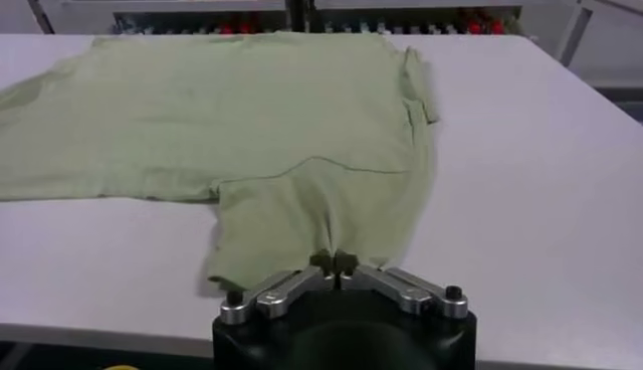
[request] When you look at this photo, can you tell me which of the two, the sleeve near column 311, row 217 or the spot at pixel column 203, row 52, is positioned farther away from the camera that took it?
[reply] The spot at pixel column 203, row 52.
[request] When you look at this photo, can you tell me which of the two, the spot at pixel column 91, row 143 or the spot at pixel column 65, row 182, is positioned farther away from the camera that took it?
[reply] The spot at pixel column 91, row 143.
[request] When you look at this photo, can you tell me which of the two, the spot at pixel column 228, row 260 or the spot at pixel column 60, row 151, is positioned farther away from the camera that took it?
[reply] The spot at pixel column 60, row 151.
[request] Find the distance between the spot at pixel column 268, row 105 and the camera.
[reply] 16.4 inches.
